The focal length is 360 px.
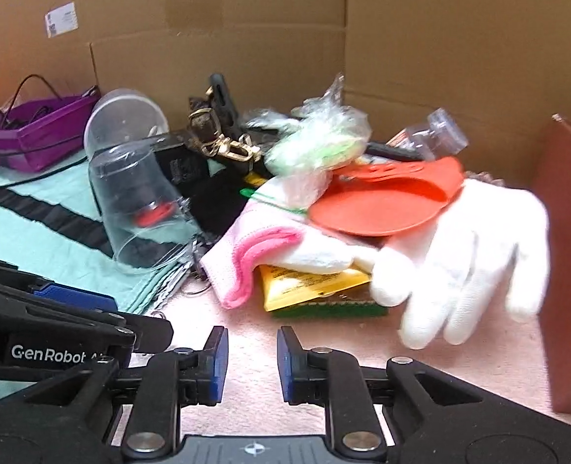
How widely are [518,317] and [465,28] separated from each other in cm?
24.0

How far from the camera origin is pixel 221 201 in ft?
0.807

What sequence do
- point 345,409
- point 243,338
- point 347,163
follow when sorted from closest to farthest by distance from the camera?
point 345,409, point 243,338, point 347,163

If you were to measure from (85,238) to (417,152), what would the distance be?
280mm

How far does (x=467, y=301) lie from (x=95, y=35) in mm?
504

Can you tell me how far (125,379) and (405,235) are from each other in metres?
0.154

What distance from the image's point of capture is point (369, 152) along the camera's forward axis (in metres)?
0.274

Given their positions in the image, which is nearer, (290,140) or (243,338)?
(243,338)

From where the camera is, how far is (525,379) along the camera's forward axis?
0.550ft

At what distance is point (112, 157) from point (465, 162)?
0.962 ft

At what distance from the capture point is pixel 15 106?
52.5cm

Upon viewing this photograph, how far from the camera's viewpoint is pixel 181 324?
0.208m

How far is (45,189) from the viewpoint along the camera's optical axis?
0.361 metres

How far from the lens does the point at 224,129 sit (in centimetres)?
22.8

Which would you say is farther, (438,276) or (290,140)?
(290,140)

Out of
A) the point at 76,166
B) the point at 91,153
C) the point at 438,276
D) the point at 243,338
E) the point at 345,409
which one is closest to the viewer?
the point at 345,409

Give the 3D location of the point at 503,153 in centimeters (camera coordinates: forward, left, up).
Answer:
(28.8, -20.0, 7.2)

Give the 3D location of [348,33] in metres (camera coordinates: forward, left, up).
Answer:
(0.296, -0.060, 0.179)

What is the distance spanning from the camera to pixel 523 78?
9.69 inches

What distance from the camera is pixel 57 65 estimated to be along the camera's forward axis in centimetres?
44.3

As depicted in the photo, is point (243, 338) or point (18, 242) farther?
point (18, 242)

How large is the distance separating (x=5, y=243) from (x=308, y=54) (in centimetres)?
34.1

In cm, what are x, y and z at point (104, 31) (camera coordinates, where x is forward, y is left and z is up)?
(38.5, 22.8, 26.5)
